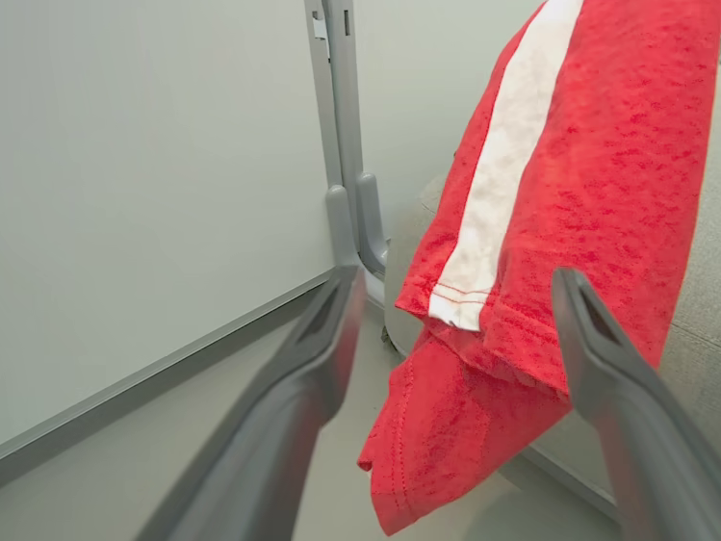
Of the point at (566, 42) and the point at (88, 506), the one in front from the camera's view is the point at (566, 42).
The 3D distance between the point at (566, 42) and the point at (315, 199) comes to 24.5 inches.
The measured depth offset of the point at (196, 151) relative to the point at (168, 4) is 3.6 inches.
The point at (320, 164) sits 30.6 inches from the camera.
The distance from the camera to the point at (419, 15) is 30.4 inches.
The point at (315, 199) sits 31.4 inches from the camera.
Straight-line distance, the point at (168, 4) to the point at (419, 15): 15.9 inches.
